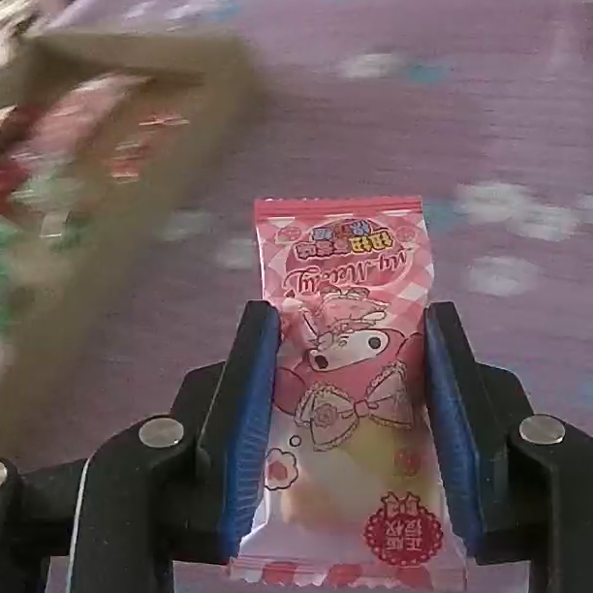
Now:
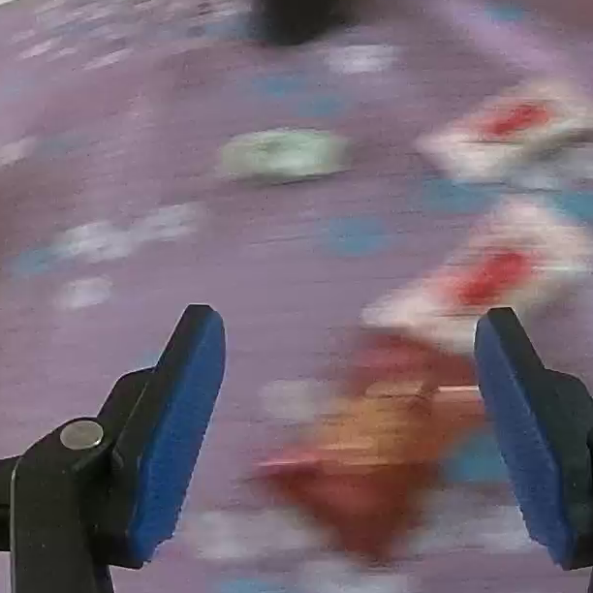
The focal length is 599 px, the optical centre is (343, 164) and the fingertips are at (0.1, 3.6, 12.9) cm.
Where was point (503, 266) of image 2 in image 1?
out of view
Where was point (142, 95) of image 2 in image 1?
[546, 40]
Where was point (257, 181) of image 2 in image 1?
out of view
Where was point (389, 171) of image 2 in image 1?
out of view
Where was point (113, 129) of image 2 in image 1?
[511, 71]
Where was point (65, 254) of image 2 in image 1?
[468, 217]
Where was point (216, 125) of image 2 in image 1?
out of view
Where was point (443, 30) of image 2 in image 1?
out of view
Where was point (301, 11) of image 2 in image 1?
out of view
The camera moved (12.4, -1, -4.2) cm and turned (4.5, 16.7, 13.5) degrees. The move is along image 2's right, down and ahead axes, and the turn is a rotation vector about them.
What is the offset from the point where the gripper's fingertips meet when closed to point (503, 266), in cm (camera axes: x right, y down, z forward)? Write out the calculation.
In image 1: out of view, so can't triangulate
Depth ≈ 21.2 cm
Right of the camera ≈ 5.9 cm
Down from the camera ≈ 3.8 cm
From the fingertips = (right, down, depth) - fingertips = (5.9, 3.8, 21.2) - (0.1, 3.6, 12.9) = (5.8, 0.2, 8.3) cm
Between the fingers? no
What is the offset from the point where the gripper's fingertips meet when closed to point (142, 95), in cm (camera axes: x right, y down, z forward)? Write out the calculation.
In image 1: (546, 40)
Lens distortion: too large to triangulate
Depth ≈ 34.8 cm
Right of the camera ≈ -12.2 cm
Down from the camera ≈ -4.2 cm
From the fingertips = (right, down, depth) - fingertips = (-12.2, -4.2, 34.8) - (0.1, 3.6, 12.9) = (-12.3, -7.8, 21.9) cm
Between the fingers? no
